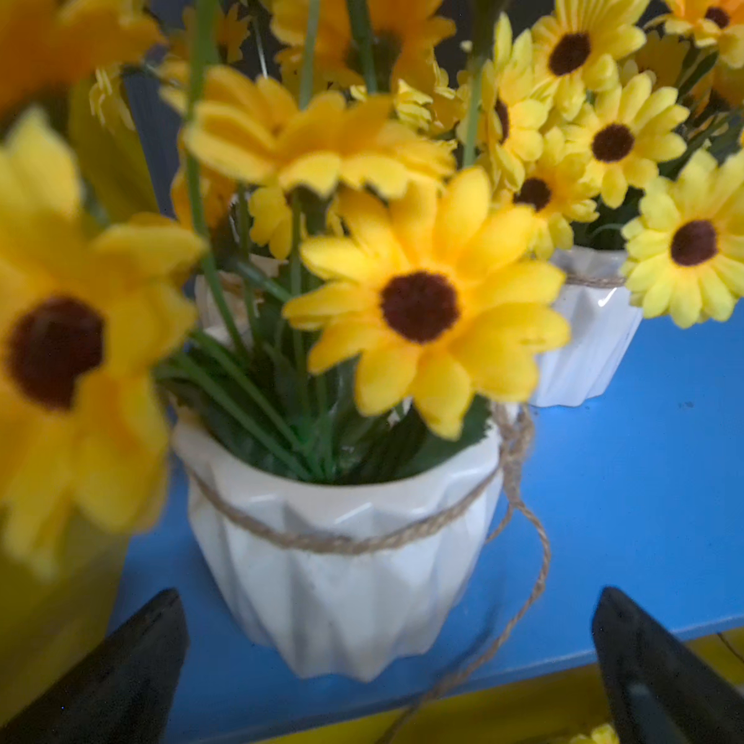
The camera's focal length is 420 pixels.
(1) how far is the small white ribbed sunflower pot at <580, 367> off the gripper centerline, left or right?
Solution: 93 mm right.
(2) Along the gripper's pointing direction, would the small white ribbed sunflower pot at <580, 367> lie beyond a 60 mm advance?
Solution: Yep.
